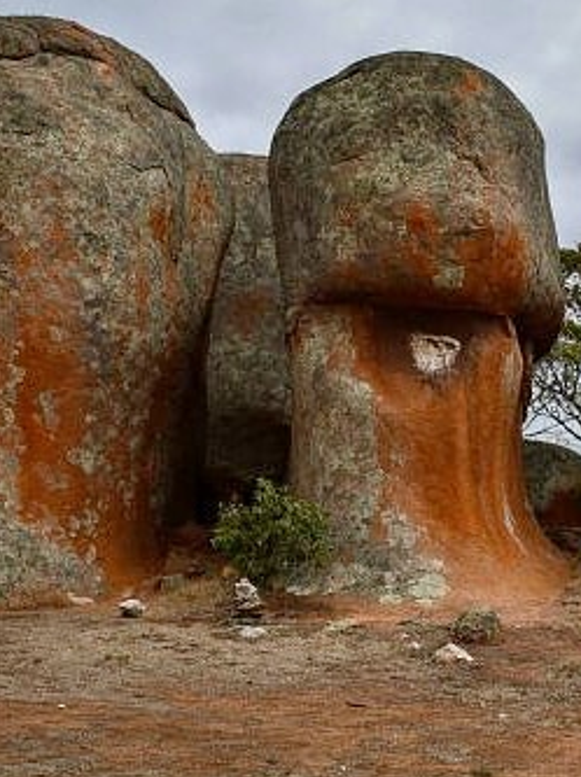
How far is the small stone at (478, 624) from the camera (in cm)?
981.2
